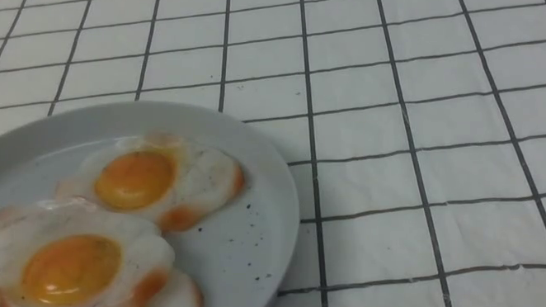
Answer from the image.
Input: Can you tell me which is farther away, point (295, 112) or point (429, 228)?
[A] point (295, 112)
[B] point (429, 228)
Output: [A]
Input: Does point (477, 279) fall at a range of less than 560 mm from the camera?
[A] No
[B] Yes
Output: [B]
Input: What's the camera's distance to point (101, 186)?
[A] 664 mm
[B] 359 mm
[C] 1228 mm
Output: [B]
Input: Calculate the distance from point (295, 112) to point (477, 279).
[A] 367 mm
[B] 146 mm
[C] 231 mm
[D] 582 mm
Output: [B]
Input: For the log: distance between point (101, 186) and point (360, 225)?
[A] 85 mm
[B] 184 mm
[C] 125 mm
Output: [C]
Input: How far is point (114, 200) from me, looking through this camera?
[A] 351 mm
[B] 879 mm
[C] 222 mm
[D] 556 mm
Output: [A]
